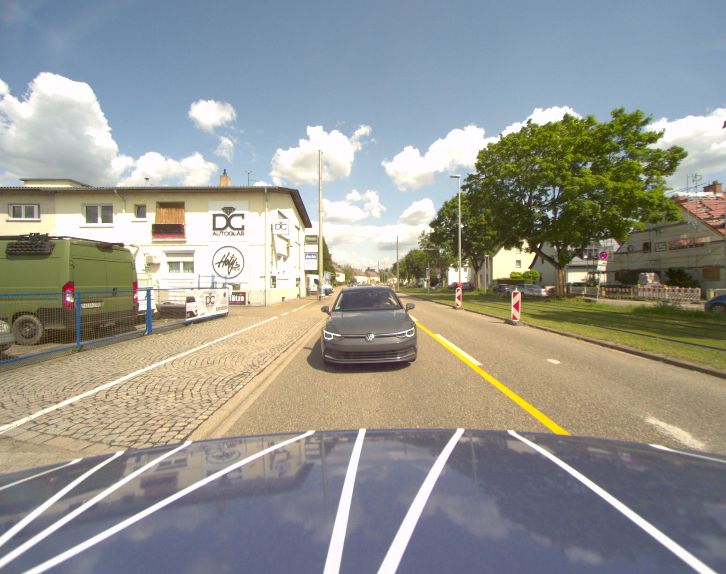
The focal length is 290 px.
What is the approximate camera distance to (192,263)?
18.1 m

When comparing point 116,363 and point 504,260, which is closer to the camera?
point 116,363

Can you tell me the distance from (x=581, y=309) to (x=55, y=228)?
3215 cm

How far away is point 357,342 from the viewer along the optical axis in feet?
15.7

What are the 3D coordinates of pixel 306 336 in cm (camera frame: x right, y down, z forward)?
(-175, 153, 898)

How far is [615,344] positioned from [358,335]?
6995 mm

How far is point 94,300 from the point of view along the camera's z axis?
637 centimetres

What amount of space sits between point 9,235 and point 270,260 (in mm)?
16223

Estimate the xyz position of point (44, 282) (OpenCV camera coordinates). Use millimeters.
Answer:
(-7218, -106, 6562)

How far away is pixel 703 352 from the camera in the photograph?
6.75 metres

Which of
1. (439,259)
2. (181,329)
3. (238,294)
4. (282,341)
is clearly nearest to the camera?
(282,341)

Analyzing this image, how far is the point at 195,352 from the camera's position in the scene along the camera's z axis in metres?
6.82

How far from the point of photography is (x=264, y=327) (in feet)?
34.3

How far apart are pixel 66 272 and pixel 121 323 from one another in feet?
6.54

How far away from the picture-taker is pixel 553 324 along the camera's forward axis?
35.9 feet

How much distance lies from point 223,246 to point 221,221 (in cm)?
155

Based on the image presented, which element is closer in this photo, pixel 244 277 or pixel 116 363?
pixel 116 363

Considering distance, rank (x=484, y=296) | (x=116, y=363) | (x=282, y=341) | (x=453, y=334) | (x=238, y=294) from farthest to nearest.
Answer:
(x=484, y=296) → (x=238, y=294) → (x=453, y=334) → (x=282, y=341) → (x=116, y=363)

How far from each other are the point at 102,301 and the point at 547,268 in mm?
52921

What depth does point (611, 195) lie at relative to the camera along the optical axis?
1761cm

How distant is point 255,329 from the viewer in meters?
10.2

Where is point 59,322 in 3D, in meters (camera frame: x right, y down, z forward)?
(-6.86, 0.81, 6.57)
